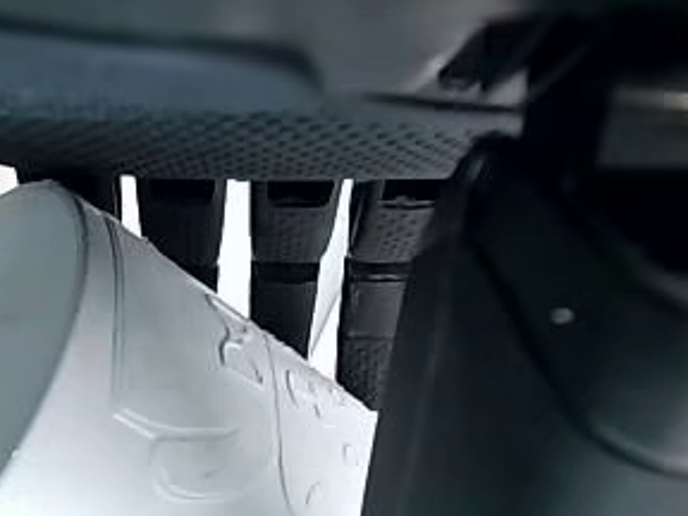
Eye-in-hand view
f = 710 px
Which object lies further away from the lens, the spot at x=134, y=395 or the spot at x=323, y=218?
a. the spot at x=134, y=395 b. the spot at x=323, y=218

b. the spot at x=323, y=218

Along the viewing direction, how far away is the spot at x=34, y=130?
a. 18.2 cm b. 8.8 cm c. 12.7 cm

b. 8.8 cm

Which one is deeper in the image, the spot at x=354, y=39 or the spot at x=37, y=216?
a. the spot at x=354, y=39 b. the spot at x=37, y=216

b. the spot at x=37, y=216

